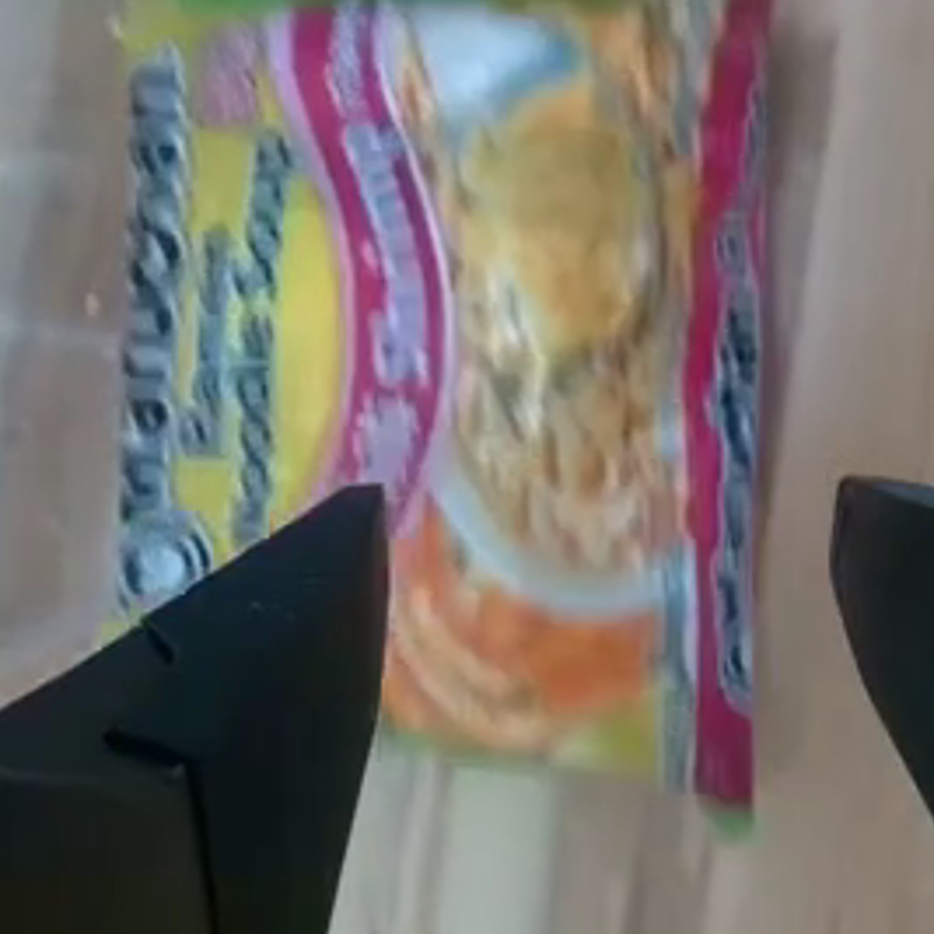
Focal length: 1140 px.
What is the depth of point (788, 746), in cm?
19.5
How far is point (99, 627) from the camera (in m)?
0.23
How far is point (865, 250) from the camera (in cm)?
19.2
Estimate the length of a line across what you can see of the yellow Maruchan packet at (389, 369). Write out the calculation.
True span ~ 10.8 cm
Edges: (125, 362), (758, 379)
Span in pixels = sqrt((758 - 125)**2 + (379 - 362)**2) = 633 px
